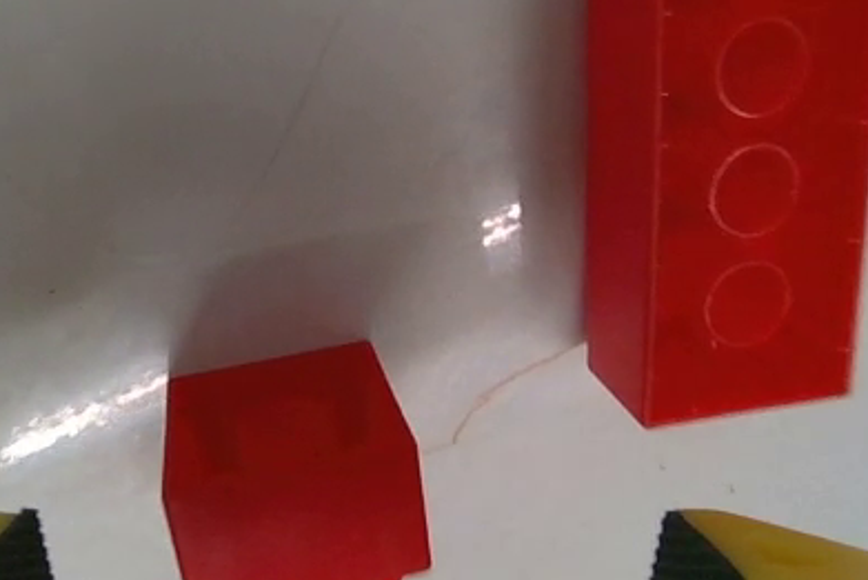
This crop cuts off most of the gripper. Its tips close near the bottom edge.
axial distance tip to the red lego at (733, 52) (centimeters) = 3.8
left or right from the fingertips to the red lego at (733, 52) = right
required vertical TCP shift to the red lego at (733, 52), wrist frame (centimeters; count down as positive) = -4.5
